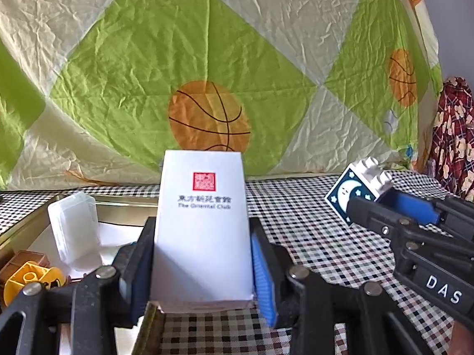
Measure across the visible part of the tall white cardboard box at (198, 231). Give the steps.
True span ≈ 3.9 cm
Opposite edges: (155, 231), (248, 231)
Span in the image = 248 - 155 = 93 px
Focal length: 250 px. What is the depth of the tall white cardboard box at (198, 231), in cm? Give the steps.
Depth = focal length × true span / span in the image = 250 × 3.9 / 93 = 10.5 cm
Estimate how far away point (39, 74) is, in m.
0.393
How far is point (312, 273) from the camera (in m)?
0.075
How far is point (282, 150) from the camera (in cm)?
50.0
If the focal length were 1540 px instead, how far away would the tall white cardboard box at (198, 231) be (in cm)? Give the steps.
Depth = focal length × true span / span in the image = 1540 × 3.9 / 93 = 64.6 cm
